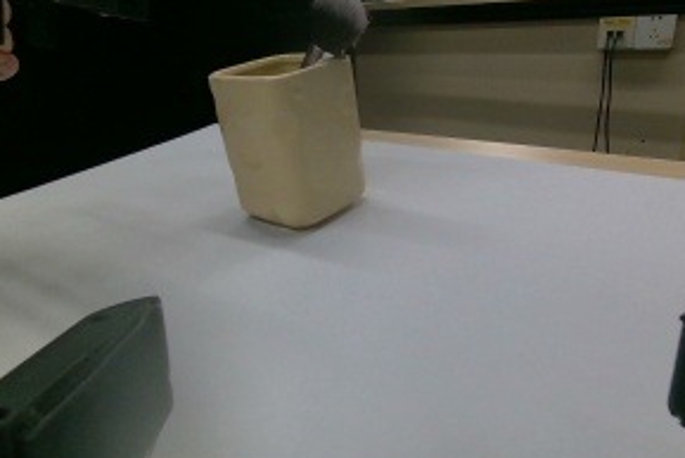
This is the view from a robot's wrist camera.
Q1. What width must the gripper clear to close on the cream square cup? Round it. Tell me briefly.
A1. Maybe 10 cm.

